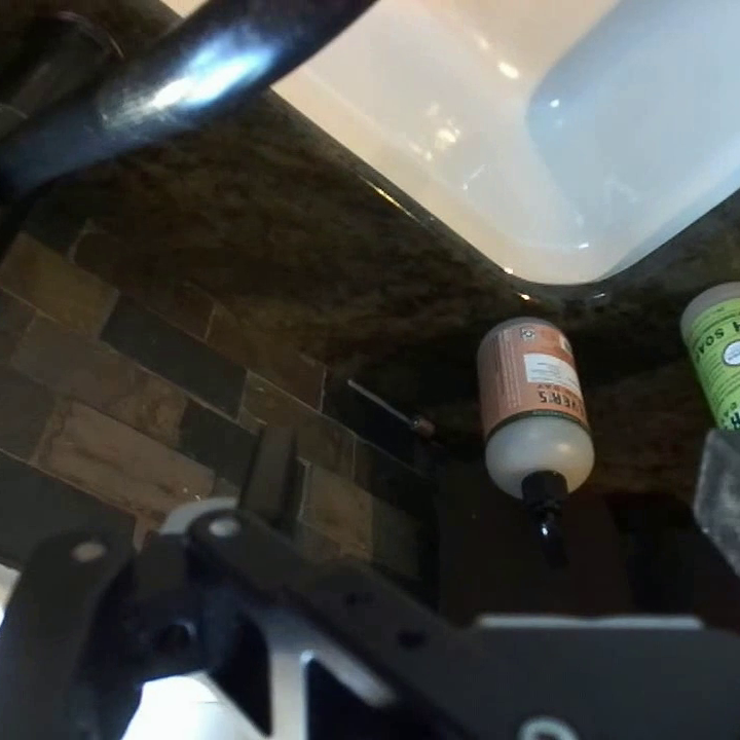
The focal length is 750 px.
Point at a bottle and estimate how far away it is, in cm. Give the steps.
Pixel: (533, 409)
Edge pixels: (486, 446), (590, 436)
Size in the image = √((590 - 486)² + (446 - 436)²) = 104 px
Physical size ≈ 6.4 cm
Distance from the camera = focal length × physical size / size in the image = 750 × 6.4 / 104 = 46.2 cm
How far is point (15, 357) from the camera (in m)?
0.40
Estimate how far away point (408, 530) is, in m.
0.54
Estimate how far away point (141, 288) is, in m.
0.49
